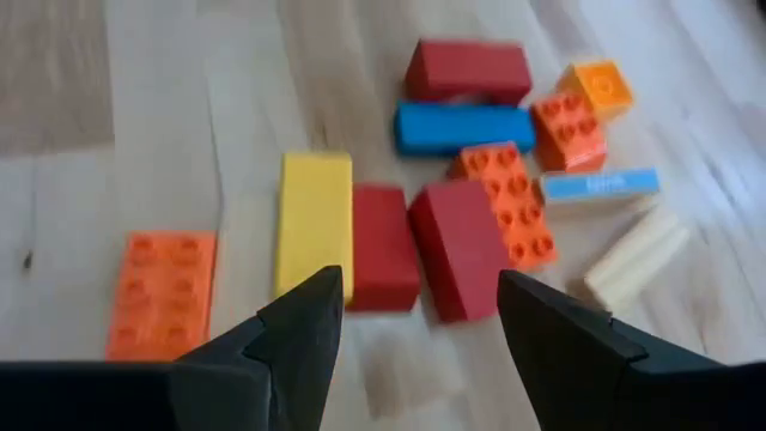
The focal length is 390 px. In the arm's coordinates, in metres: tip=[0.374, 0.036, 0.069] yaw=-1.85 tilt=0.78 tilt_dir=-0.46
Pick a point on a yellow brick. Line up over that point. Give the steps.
Yellow brick: at (315, 238)
Going straight down, the gripper lands at: (382, 322)
Error right in the image ~ -0.033 m
Error up in the image ~ 0.027 m
Image right, in the arm's axes = (cos(yaw), sin(yaw)) = (cos(-1.85), sin(-1.85)) = (-0.276, -0.961)
Image up, in the arm's axes = (-sin(yaw), cos(yaw)) = (0.961, -0.276)
Move = error right * image right + error up * image up = -0.033 * (-0.276, -0.961) + 0.027 * (0.961, -0.276) = (0.035, 0.024) m
New position = tip + move = (0.374, 0.036) + (0.035, 0.024) = (0.409, 0.060) m
Length of the move = sqrt(0.035**2 + 0.024**2) = 0.042 m
Lined up before moving (within 0.02 m)? 0.042 >= 0.02, so no
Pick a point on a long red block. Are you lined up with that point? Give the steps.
Long red block: at (387, 274)
Going straight down, the gripper lands at: (382, 322)
Error right in the image ~ -0.002 m
Error up in the image ~ 0.016 m
Image right, in the arm's axes = (cos(yaw), sin(yaw)) = (cos(-1.85), sin(-1.85)) = (-0.276, -0.961)
Image up, in the arm's axes = (-sin(yaw), cos(yaw)) = (0.961, -0.276)
Move = error right * image right + error up * image up = -0.002 * (-0.276, -0.961) + 0.016 * (0.961, -0.276) = (0.016, -0.002) m
New position = tip + move = (0.374, 0.036) + (0.016, -0.002) = (0.390, 0.034) m
Length of the move = sqrt(0.016**2 + (-0.002)**2) = 0.016 m
Lined up (within 0.02 m)? 0.016 < 0.02, so yes
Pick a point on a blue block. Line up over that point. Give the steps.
Blue block: at (437, 129)
Going straight down, the gripper lands at: (382, 322)
Error right in the image ~ 0.024 m
Error up in the image ~ 0.094 m
Image right, in the arm's axes = (cos(yaw), sin(yaw)) = (cos(-1.85), sin(-1.85)) = (-0.276, -0.961)
Image up, in the arm's axes = (-sin(yaw), cos(yaw)) = (0.961, -0.276)
Move = error right * image right + error up * image up = 0.024 * (-0.276, -0.961) + 0.094 * (0.961, -0.276) = (0.084, -0.049) m
New position = tip + move = (0.374, 0.036) + (0.084, -0.049) = (0.458, -0.013) m
Length of the move = sqrt(0.084**2 + (-0.049)**2) = 0.097 m
Lined up before moving (within 0.02 m)? 0.097 >= 0.02, so no
